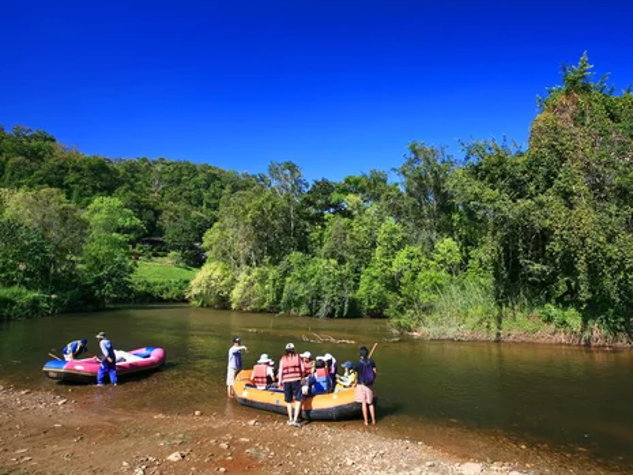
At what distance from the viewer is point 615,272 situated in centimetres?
2385

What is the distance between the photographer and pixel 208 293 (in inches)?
2077

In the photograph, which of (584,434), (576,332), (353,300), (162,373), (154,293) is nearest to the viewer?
(584,434)

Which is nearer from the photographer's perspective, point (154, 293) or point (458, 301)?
point (458, 301)

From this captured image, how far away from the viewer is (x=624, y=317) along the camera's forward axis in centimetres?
2505

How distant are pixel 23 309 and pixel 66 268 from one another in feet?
33.5

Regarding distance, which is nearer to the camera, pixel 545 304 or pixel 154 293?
pixel 545 304

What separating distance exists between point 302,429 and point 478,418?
17.5 feet

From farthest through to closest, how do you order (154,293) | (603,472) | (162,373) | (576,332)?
(154,293), (576,332), (162,373), (603,472)

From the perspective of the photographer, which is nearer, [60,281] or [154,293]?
[60,281]

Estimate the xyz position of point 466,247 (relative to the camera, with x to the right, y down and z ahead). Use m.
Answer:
(12.21, 0.78, 38.33)

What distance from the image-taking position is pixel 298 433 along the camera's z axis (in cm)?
1266

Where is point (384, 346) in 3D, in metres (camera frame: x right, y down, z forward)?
(3.87, 6.15, 26.94)

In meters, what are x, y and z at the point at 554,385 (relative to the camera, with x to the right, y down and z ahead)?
(9.02, 5.61, 17.70)

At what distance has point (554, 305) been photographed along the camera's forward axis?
2703 cm

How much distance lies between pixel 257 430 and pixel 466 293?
68.2 feet

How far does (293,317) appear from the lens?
44.0 m

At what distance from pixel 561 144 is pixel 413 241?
59.9 feet

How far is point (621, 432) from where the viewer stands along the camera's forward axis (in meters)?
12.8

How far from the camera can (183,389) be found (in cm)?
1752

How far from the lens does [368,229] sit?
156ft

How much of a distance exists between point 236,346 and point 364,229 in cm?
3171

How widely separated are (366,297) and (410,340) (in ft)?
42.7
